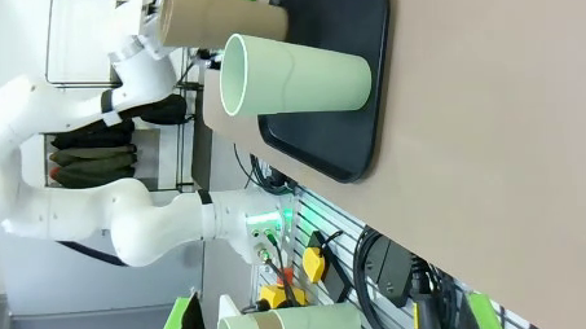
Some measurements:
Prompt: Is a finger opening of 5 cm wide enough for the mint cup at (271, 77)?
[A] No [B] Yes
Response: [A] No

Prompt: Down or up in the picture: which way must the mint cup go to end up at the tray at (339, 9)?
[A] down [B] up
Response: [B] up

